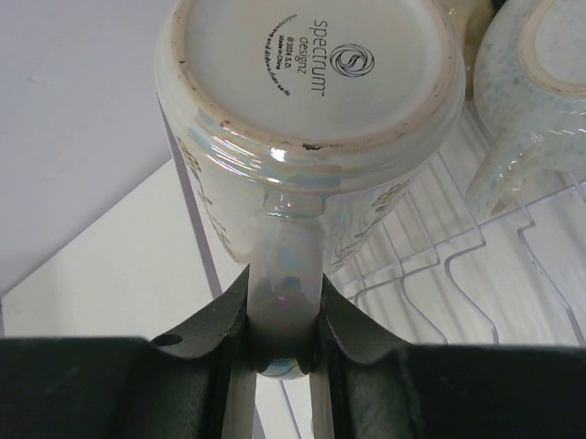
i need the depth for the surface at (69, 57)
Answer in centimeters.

27.9 cm.

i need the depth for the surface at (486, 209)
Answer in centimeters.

19.4 cm.

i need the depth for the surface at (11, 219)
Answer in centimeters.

48.7 cm.

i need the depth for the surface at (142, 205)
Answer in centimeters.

49.3 cm.

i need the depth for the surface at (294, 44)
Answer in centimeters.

9.7 cm.

